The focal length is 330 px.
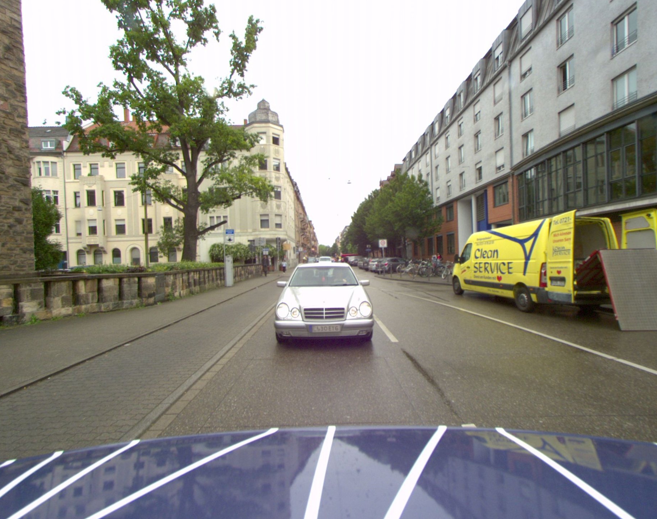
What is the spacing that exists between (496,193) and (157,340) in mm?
27888

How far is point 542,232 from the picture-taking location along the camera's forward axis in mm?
8027

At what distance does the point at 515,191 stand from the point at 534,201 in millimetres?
3485

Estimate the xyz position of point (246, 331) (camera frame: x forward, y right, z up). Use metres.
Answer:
(7.49, -1.87, -1.66)

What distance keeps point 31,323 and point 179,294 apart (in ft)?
16.9

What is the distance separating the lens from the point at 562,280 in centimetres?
717

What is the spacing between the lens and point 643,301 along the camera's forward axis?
641cm

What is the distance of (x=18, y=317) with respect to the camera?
7.67 meters

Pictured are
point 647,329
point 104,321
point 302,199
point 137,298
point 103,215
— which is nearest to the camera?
point 647,329

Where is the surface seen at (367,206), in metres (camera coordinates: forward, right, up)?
(60.29, 7.29, 9.79)

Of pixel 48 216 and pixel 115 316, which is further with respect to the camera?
pixel 48 216

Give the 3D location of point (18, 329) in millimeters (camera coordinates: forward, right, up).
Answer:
(7641, -7132, -1609)

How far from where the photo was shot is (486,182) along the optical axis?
28622 mm

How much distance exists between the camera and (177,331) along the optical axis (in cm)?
789

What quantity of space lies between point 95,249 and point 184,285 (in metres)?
37.1

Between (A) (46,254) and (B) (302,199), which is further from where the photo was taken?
(B) (302,199)

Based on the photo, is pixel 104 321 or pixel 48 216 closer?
pixel 104 321

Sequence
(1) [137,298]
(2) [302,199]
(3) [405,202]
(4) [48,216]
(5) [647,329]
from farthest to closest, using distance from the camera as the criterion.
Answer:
(2) [302,199] > (3) [405,202] > (4) [48,216] > (1) [137,298] > (5) [647,329]

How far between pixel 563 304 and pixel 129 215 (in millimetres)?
46478

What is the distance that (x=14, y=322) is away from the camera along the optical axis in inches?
298

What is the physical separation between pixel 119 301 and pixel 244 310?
3639 millimetres

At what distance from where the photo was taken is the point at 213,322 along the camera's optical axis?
8835mm

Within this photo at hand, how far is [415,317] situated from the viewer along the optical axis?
904cm
